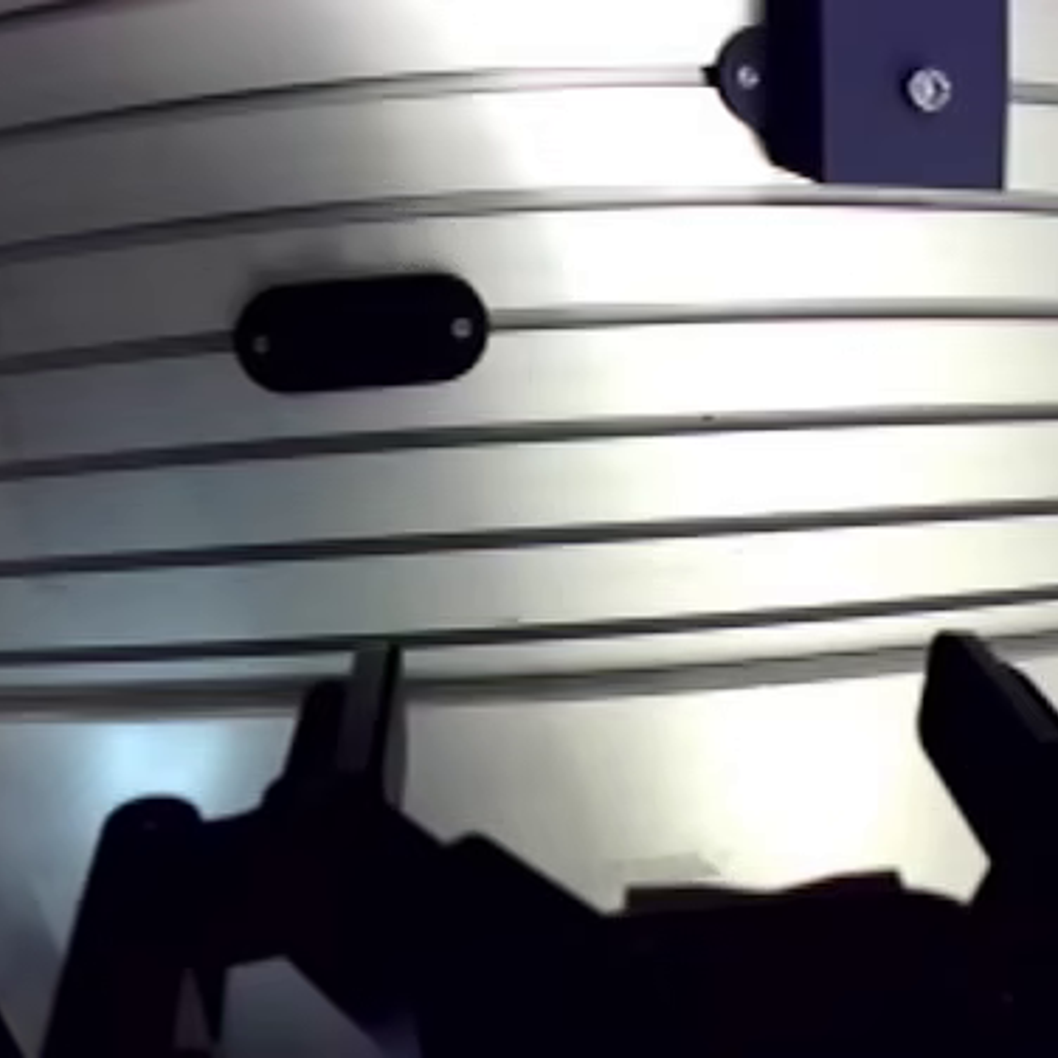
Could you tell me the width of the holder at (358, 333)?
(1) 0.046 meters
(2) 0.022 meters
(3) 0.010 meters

1

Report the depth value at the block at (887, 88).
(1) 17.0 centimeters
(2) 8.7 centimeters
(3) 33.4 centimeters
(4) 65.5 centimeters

3

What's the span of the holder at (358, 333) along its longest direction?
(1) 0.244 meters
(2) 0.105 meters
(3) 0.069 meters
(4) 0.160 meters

2

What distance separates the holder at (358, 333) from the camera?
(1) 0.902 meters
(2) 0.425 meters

2

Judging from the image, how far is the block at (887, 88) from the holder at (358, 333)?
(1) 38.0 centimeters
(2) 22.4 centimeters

2

